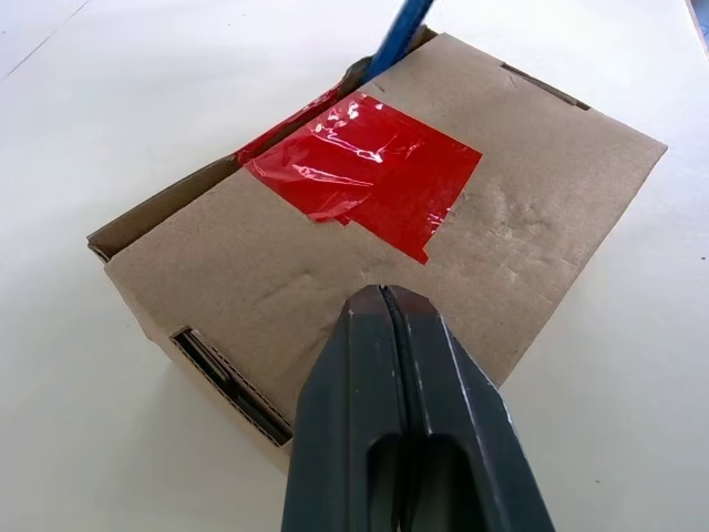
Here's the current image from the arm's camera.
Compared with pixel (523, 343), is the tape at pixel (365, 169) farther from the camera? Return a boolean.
true
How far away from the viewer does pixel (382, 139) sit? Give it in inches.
5.3 in or so.
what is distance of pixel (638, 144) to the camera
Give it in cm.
Pixel (638, 144) sits about 14.3 cm away.
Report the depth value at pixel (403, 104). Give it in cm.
The camera is 14.4 cm from pixel (403, 104).
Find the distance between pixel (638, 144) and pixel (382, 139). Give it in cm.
Around 8.6 cm.
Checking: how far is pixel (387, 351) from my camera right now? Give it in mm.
The camera is 68 mm from pixel (387, 351).
